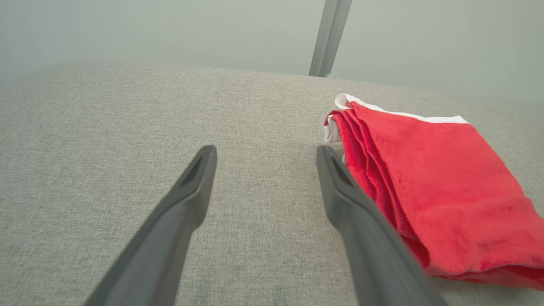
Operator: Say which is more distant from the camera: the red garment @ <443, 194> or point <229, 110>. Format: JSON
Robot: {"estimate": "point <229, 110>"}
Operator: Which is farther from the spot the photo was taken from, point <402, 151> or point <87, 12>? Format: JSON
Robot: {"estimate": "point <87, 12>"}
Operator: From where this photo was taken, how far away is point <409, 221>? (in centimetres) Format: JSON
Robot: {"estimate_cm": 14.7}
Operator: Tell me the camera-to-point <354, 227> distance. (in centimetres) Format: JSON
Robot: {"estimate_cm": 7.8}
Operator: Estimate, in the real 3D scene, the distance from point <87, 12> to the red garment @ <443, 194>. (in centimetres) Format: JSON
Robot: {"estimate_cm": 77.2}
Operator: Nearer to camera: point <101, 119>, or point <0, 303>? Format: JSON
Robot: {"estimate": "point <0, 303>"}
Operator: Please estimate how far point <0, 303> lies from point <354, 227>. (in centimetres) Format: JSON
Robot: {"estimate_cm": 19.6}
